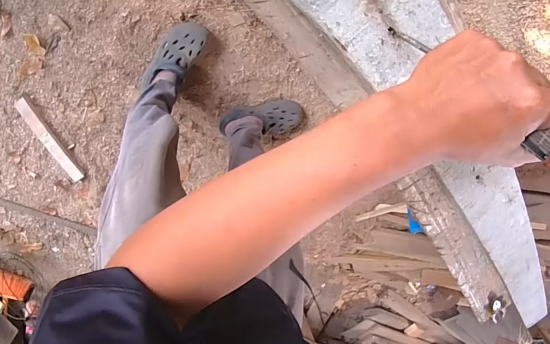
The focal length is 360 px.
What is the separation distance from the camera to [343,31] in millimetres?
265

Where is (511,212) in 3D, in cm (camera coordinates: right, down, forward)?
(35.7, 5.0, 45.2)

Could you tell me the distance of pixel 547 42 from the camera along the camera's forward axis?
444 millimetres

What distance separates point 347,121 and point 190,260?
0.134 meters

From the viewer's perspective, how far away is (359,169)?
220 millimetres

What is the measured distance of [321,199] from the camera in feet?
0.737

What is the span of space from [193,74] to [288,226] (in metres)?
0.984

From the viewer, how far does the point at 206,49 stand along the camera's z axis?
1059 millimetres

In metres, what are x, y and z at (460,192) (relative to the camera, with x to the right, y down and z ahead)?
(0.231, 0.020, 0.403)

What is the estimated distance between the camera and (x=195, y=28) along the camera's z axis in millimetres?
961

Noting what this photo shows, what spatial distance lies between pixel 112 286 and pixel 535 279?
86.6 centimetres

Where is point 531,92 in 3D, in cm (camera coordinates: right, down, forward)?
(14.5, -5.1, 16.3)

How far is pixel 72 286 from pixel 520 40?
678 mm

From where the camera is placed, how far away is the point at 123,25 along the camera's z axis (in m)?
0.930

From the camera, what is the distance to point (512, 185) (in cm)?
41.9

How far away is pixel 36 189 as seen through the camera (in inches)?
45.63
